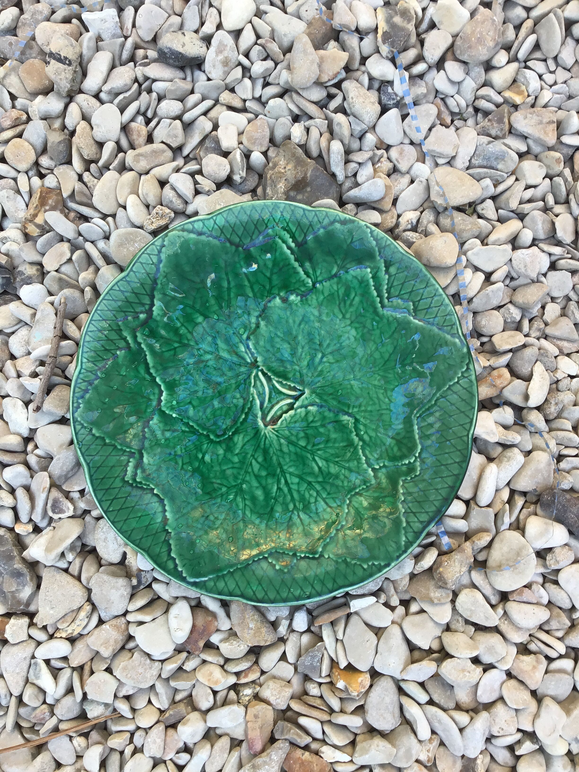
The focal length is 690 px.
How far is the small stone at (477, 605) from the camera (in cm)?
37.8
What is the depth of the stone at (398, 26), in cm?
44.3
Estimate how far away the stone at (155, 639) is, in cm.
37.5
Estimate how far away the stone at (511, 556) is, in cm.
41.0
